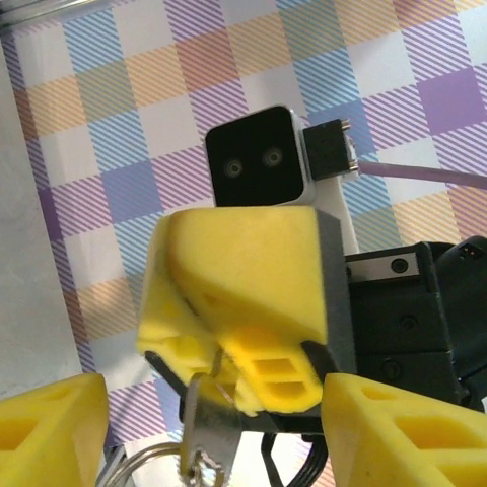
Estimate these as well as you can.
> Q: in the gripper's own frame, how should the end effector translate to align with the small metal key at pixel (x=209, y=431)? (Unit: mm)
left: 1, down: 16
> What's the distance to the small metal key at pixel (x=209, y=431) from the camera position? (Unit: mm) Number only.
102
